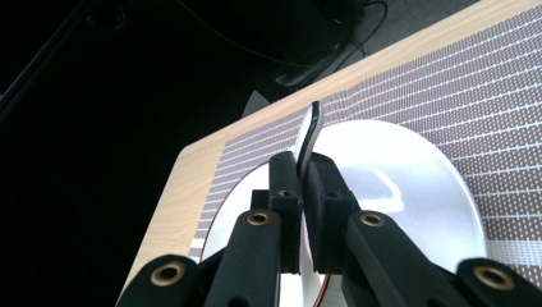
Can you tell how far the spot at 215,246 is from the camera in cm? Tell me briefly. 20.0 cm, roughly.
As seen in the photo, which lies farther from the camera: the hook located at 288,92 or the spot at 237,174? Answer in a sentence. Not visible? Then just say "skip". skip
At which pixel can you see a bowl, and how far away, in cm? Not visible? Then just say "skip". 395,166, 18.9 cm
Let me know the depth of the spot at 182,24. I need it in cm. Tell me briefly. 136.3 cm from the camera.
